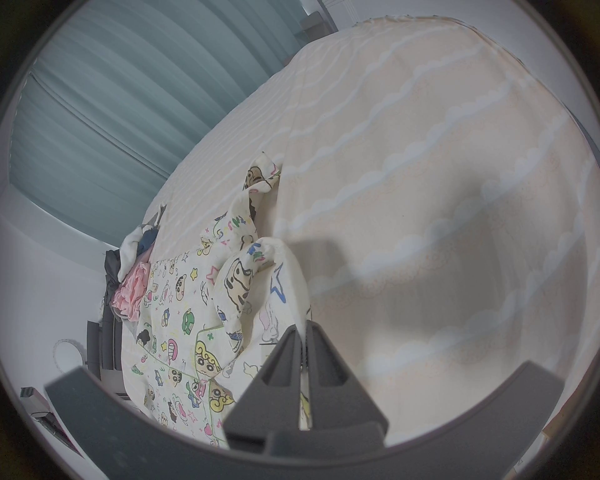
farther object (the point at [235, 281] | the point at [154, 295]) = point at [154, 295]
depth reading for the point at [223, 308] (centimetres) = 14.6
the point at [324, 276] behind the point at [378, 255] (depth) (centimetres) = 2.1
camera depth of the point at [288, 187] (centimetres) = 21.0
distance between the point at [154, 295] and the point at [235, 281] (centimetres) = 38.8
